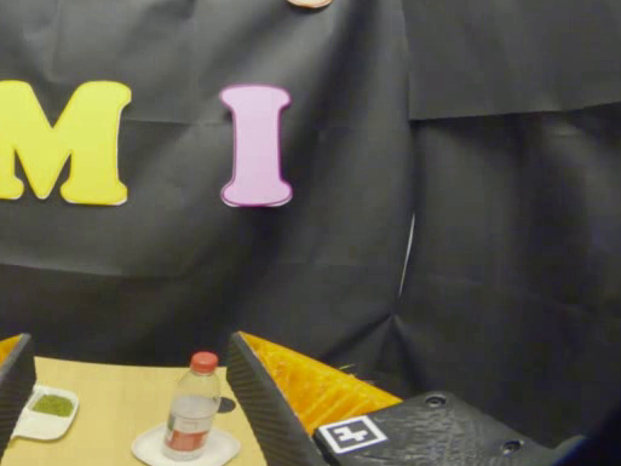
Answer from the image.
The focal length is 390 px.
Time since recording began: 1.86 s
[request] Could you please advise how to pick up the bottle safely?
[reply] Grip its body gently, keeping it upright.
[request] Taking depth into account, what's the distance between the light wooden table at [87, 449] and the point at [187, 455]? Answer in cm. Round it. Just the number.
[reply] 14
[request] Estimate how far from the lens the point at [58, 72] is. Answer in cm. Round it. Just the number.
[reply] 63
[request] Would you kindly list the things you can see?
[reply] Gripper fingers, bottle, white dishes, green contents in a dish, table, letters, black backdrop.
[request] Which is nearer to the camera, would you say: the point at [389, 285] or the light wooden table at [87, 449]?
[reply] light wooden table at [87, 449]
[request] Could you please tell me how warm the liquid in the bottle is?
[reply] Sorry, I can't tell the liquid's temperature from a photo.
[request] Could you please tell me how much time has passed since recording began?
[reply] 1.86 s
